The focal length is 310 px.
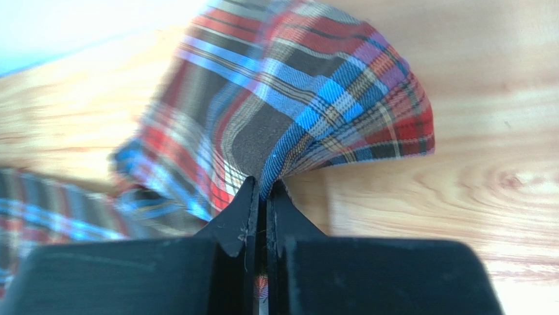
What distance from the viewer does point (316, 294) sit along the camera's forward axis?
31 millimetres

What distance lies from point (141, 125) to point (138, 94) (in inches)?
1.64

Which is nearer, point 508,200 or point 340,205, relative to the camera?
point 508,200

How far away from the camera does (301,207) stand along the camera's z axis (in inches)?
9.71

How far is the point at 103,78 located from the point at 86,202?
14.8 cm

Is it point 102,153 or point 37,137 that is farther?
point 37,137

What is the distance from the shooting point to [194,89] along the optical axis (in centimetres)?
27.6

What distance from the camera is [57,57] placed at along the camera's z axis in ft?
1.28

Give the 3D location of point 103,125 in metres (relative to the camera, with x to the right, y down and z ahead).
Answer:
(-0.204, -0.037, 0.353)

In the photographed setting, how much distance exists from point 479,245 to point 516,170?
0.161ft

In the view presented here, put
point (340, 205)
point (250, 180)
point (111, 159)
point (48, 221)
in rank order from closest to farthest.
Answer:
point (250, 180) < point (340, 205) < point (111, 159) < point (48, 221)

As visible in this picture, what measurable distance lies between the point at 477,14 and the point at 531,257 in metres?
0.14

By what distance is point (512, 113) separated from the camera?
0.18m

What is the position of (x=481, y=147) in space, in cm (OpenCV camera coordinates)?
(12.1, -0.6, 19.2)

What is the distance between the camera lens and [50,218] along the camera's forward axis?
409mm

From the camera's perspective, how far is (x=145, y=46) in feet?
1.04

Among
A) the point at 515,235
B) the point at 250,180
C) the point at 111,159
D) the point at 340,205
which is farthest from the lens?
the point at 111,159

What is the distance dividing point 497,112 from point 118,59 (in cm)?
35.2

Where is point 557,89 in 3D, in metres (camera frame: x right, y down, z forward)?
(0.152, -0.037, 0.175)

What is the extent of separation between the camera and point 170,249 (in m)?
0.03

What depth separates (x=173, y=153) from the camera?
284mm

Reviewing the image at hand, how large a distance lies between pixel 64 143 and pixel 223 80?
0.27m

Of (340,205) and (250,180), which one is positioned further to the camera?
(340,205)
